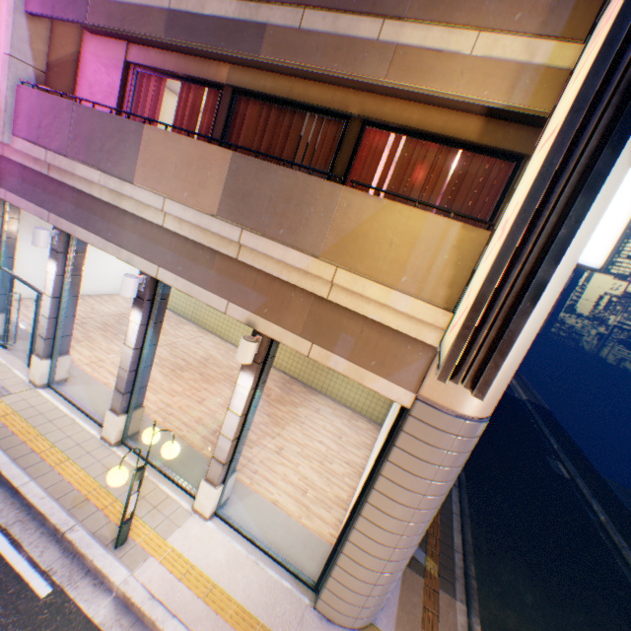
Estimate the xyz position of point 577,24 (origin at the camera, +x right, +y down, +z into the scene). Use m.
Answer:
(2.78, -3.10, 3.36)

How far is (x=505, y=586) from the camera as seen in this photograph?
7.78 metres

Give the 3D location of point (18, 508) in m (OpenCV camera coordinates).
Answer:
(-5.37, 3.48, 5.70)

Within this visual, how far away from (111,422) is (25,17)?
8814 millimetres

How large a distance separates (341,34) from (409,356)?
4525 millimetres

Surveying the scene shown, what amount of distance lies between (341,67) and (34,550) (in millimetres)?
8875

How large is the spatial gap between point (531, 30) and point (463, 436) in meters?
5.04

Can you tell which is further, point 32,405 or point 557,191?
point 32,405

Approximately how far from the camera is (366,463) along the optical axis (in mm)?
10008

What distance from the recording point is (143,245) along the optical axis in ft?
20.7

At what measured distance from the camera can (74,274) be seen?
788 centimetres

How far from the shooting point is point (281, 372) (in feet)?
45.6

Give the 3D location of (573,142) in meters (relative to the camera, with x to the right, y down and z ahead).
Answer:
(1.70, -1.14, 2.07)

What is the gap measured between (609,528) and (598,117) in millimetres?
15699

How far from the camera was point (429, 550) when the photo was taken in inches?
304

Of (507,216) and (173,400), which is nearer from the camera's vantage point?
(507,216)

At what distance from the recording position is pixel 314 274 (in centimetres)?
479

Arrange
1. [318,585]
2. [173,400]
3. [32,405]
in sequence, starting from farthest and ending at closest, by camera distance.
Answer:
[173,400]
[32,405]
[318,585]

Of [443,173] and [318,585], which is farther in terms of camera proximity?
[318,585]

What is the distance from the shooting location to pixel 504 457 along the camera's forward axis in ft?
46.2

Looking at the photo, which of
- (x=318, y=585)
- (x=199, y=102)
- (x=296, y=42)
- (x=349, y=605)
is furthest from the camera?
(x=199, y=102)

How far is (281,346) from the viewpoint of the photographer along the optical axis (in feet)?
45.8

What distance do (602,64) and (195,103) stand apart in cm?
774
